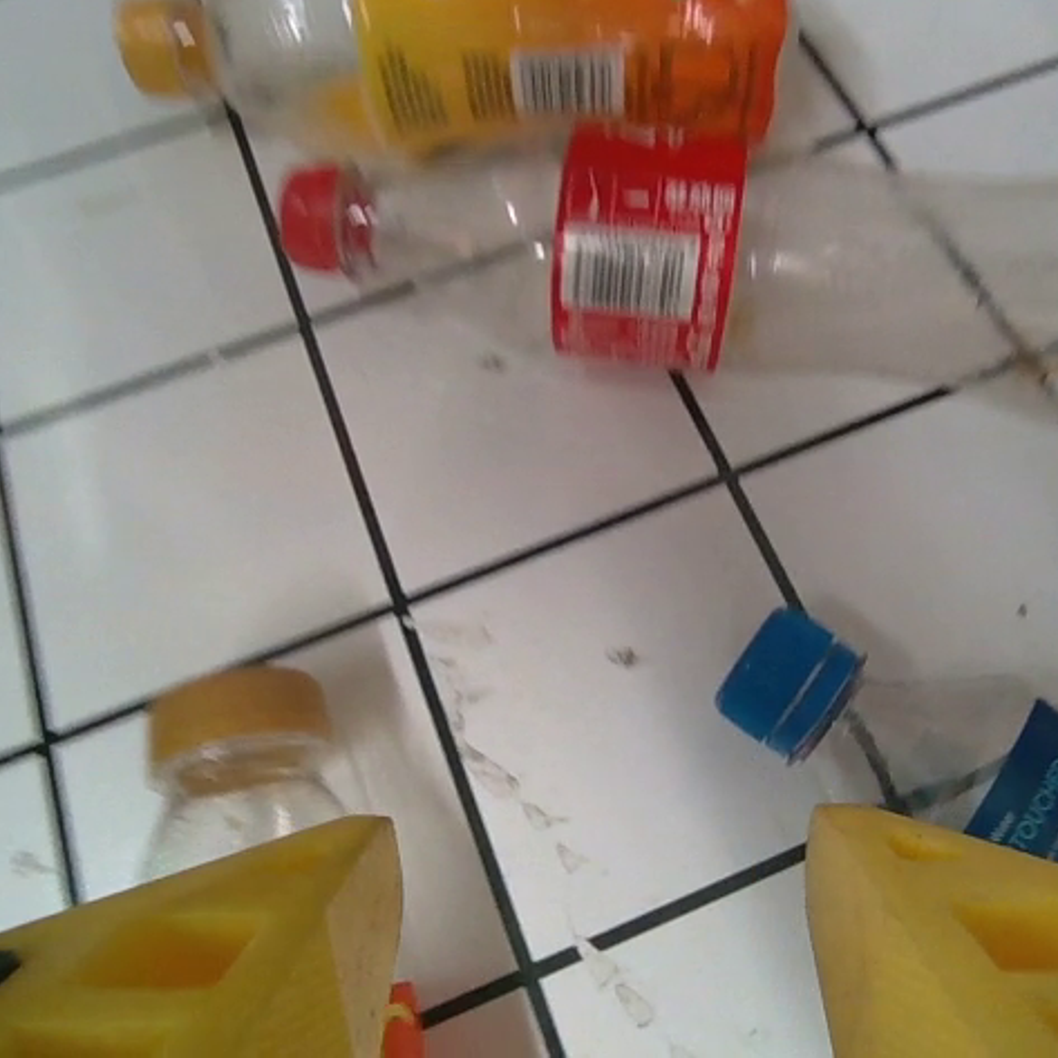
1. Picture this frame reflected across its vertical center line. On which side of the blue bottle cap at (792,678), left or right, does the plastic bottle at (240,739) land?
right
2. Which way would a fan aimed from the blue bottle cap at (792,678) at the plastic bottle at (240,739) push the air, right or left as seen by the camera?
left
